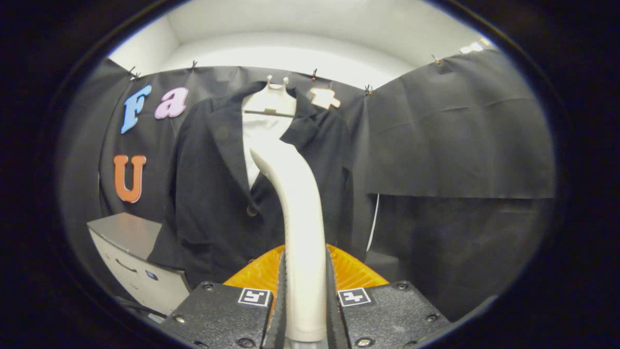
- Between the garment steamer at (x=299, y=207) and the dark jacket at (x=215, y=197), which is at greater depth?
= dark jacket
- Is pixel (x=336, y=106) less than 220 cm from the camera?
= Yes.
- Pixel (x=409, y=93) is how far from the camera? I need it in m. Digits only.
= 0.620
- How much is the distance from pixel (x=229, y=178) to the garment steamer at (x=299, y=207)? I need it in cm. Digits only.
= 21.1
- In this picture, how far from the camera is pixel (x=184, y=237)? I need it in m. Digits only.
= 0.234
